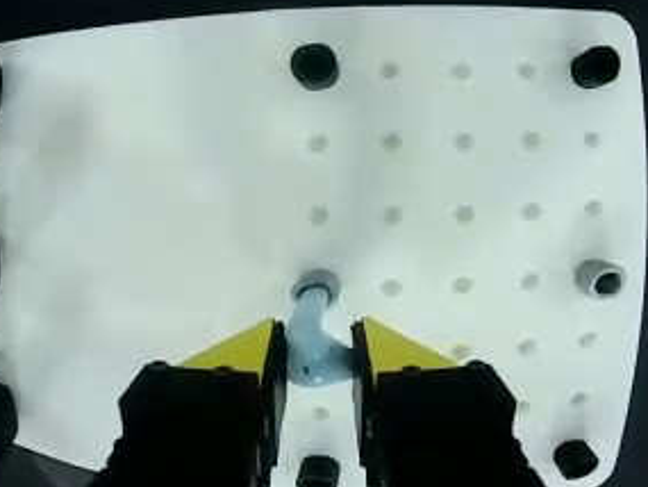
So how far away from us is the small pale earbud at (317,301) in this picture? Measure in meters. The depth is 0.121 m.
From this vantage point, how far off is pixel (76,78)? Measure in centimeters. 13.4 cm.
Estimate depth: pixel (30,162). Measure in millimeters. Looks like 139 mm.
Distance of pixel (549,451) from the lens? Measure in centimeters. 13.3 cm or so.
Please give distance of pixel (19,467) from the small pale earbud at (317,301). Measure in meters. My estimate is 0.165 m.
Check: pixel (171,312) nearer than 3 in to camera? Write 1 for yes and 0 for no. 0
